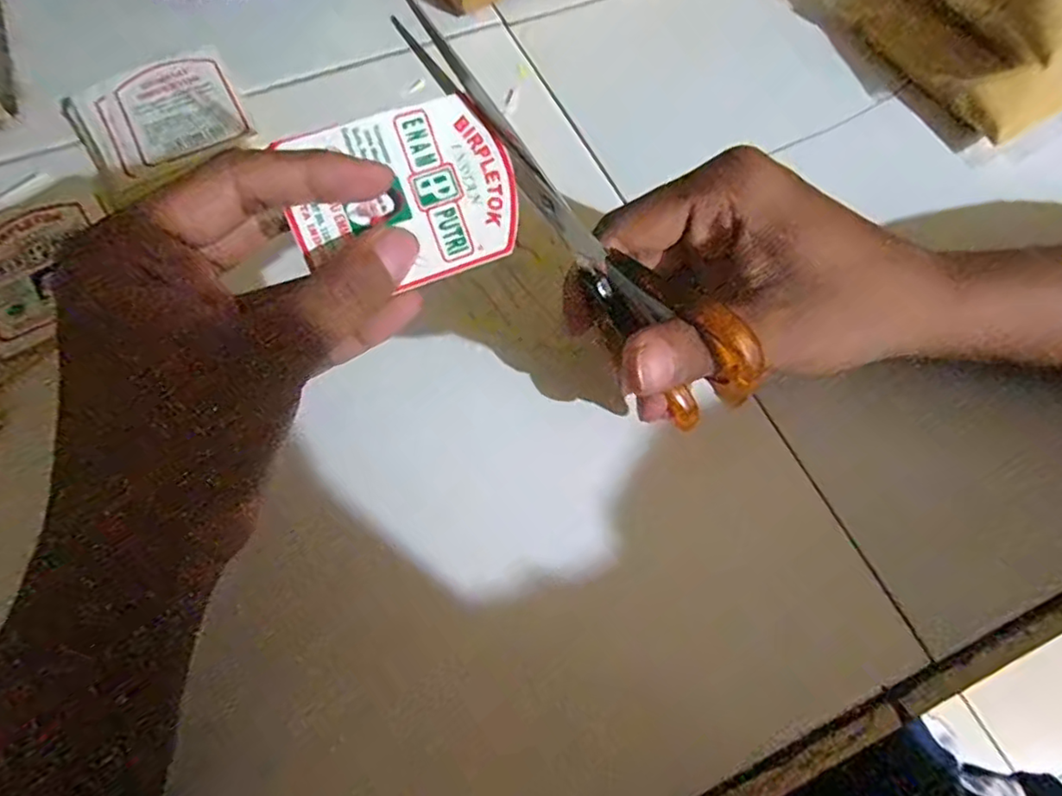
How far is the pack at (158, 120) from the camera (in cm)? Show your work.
Edge pixels: (87, 153), (231, 82)
Physical size ≈ 8.5 cm
Size in pixels = √((231 - 87)² + (153 - 82)²) = 161 px
Focal length ≈ 600 px
Depth = focal length × physical size / size in pixels = 600 × 8.5 / 161 = 31.7 cm
